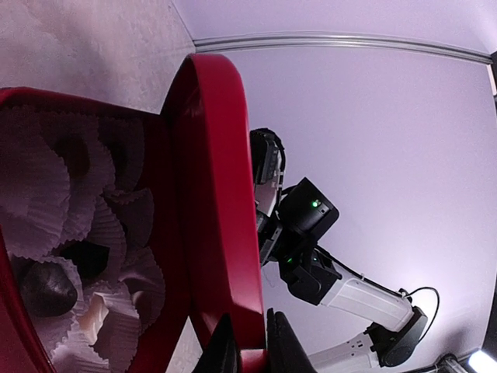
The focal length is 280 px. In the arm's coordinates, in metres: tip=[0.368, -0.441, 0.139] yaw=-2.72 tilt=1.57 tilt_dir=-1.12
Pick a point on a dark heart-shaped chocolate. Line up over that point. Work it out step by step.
Dark heart-shaped chocolate: pixel (49, 294)
Going straight down, the gripper lands at: (33, 308)
Error right in the image ≈ 0.000 m
Error up in the image ≈ 0.011 m
Image right, in the arm's axes = (cos(yaw), sin(yaw)) = (cos(-2.72), sin(-2.72)) = (-0.912, -0.409)
Image up, in the arm's axes = (-sin(yaw), cos(yaw)) = (0.409, -0.912)
Move = error right · image right + error up · image up = 0.000 · (-0.912, -0.409) + 0.011 · (0.409, -0.912) = (0.004, -0.010) m
Goal = tip + move = (0.368, -0.441) + (0.004, -0.010) = (0.372, -0.451) m
Distance to move = √(0.004² + (-0.010)²) = 0.011 m
Lined up before moving (within 0.02 m)? 0.011 < 0.02, so yes
